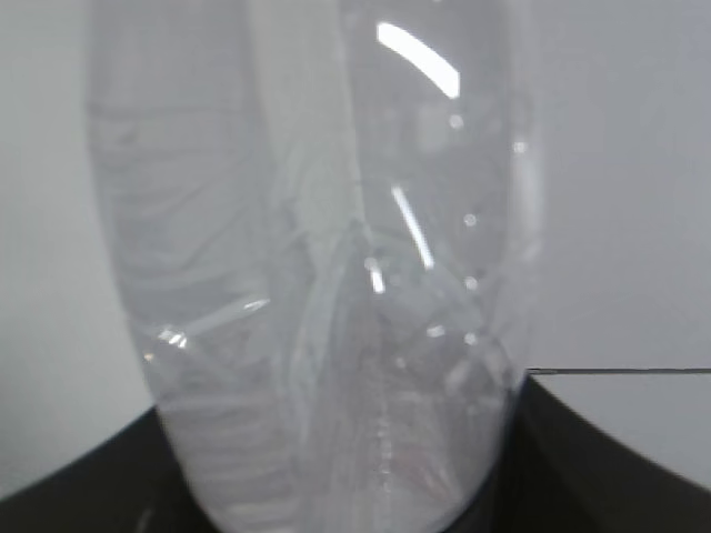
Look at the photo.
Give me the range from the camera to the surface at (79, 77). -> 29.3 centimetres
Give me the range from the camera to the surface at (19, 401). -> 23.9 centimetres
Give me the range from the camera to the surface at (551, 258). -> 39.9 centimetres
